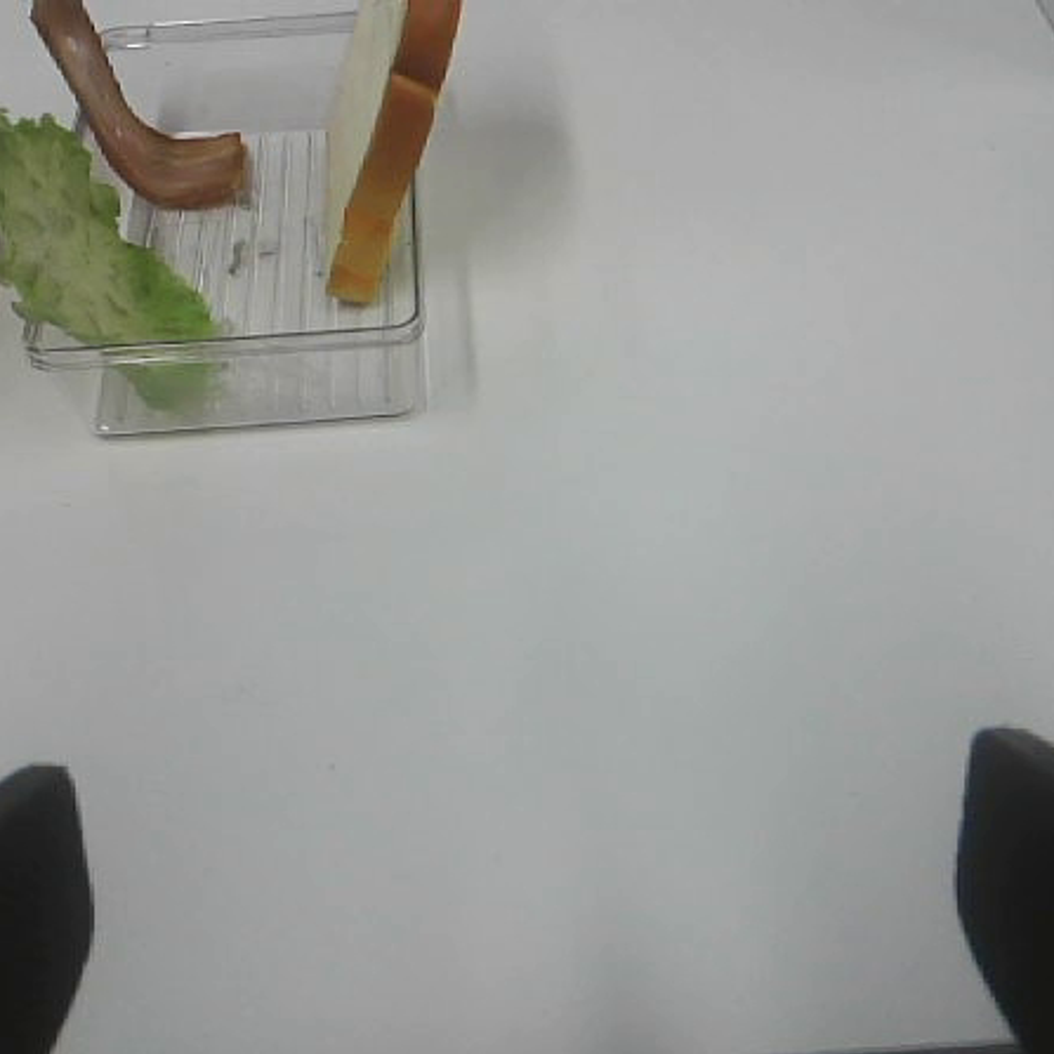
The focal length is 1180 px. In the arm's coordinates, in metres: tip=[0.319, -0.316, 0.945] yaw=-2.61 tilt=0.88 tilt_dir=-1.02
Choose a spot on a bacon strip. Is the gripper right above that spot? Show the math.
Bacon strip: pixel (170, 170)
Spot straight below the gripper: (509, 1047)
Offset right in the picture ~ -0.136 m
Offset up in the picture ~ 0.335 m
Picture right, in the arm's axes = (cos(yaw), sin(yaw)) = (cos(-2.61), sin(-2.61)) = (-0.862, -0.507)
Picture up, in the arm's axes = (-sin(yaw), cos(yaw)) = (0.507, -0.862)
Move = offset right * picture right + offset up * picture up = -0.136 * (-0.862, -0.507) + 0.335 * (0.507, -0.862) = (0.287, -0.220) m
New position = tip + move = (0.319, -0.316) + (0.287, -0.220) = (0.606, -0.536) m
Length of the move = sqrt(0.287**2 + (-0.220)**2) = 0.362 m
Lined up (within 0.02 m)? 0.362 >= 0.02, so no
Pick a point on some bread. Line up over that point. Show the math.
Bread: pixel (397, 60)
Spot straight below the gripper: (509, 1047)
Offset right in the picture ~ -0.033 m
Offset up in the picture ~ 0.281 m
Picture right, in the arm's axes = (cos(yaw), sin(yaw)) = (cos(-2.61), sin(-2.61)) = (-0.862, -0.507)
Picture up, in the arm's axes = (-sin(yaw), cos(yaw)) = (0.507, -0.862)
Move = offset right * picture right + offset up * picture up = -0.033 * (-0.862, -0.507) + 0.281 * (0.507, -0.862) = (0.171, -0.225) m
New position = tip + move = (0.319, -0.316) + (0.171, -0.225) = (0.490, -0.541) m
Length of the move = sqrt(0.171**2 + (-0.225)**2) = 0.283 m
Already lined up (within 0.02 m)? 0.283 >= 0.02, so no
